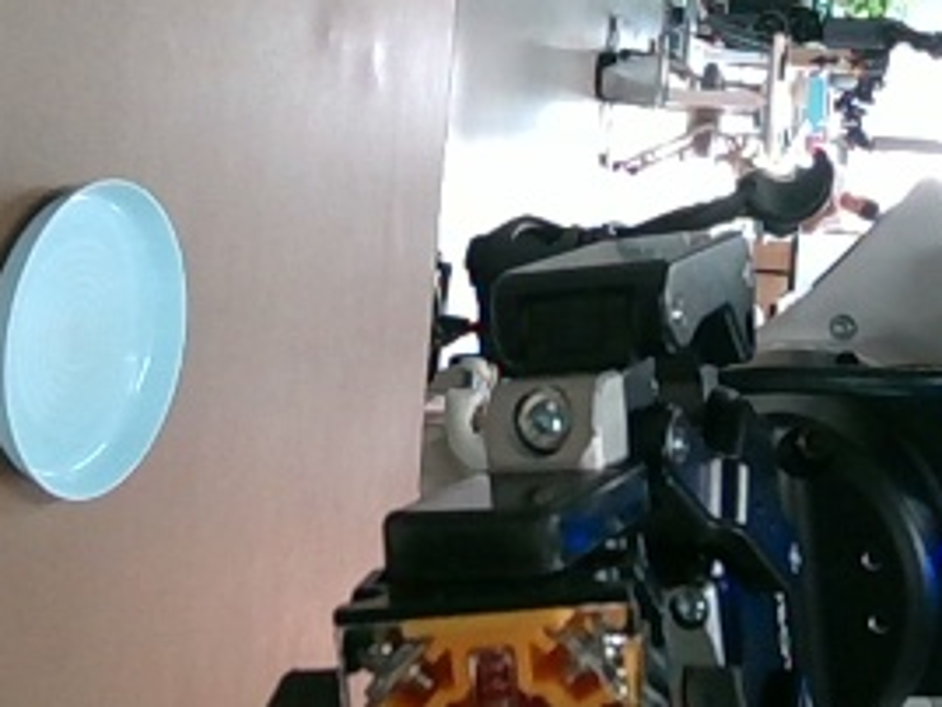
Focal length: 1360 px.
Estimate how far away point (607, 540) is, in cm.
17.8
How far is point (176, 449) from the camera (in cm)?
93.5
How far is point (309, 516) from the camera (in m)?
1.180
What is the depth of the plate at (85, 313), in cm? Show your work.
True size ≈ 18.3 cm
Opposite edges: (84, 187), (84, 498)
Size in pixels = 498 - 187 = 311 px
Distance from the camera = focal length · true size / size in pixels = 1360 · 18.3 / 311 = 80.0 cm
